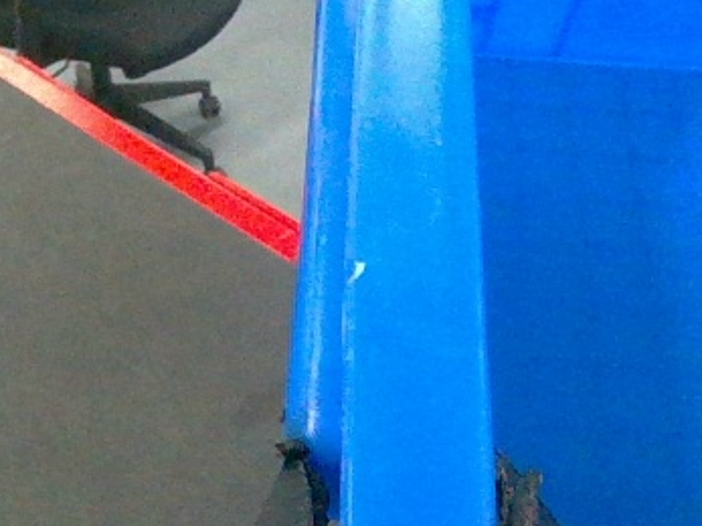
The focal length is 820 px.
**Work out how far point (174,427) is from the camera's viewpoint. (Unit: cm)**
46 cm.

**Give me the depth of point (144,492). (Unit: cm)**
42 cm.

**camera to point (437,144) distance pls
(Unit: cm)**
10 cm.

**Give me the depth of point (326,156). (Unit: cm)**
12 cm.

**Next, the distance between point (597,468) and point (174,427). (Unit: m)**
0.28 m.

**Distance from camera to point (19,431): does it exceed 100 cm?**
No.

